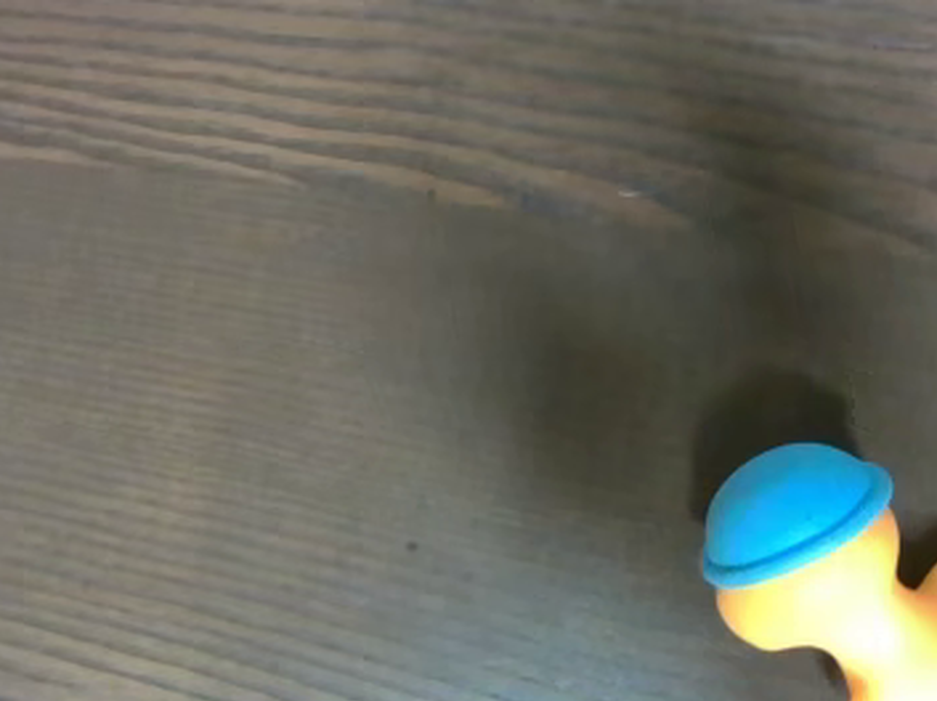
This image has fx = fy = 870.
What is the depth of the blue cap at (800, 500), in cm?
21.6
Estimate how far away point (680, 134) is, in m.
0.284
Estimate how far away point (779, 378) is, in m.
0.269
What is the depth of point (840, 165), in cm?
27.6
